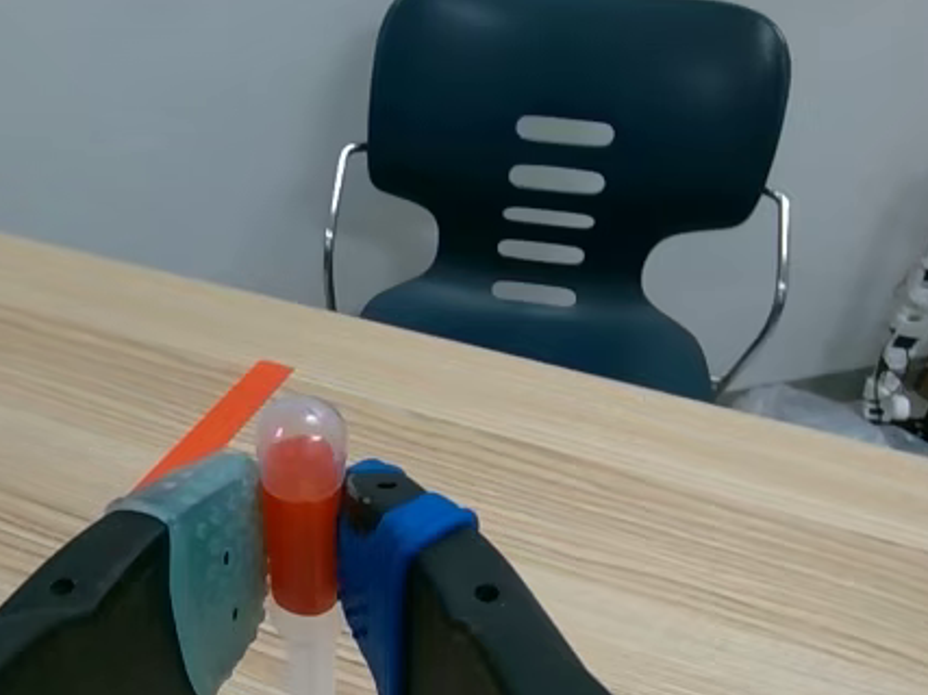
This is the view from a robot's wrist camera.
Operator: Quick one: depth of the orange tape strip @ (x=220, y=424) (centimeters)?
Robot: 39.6
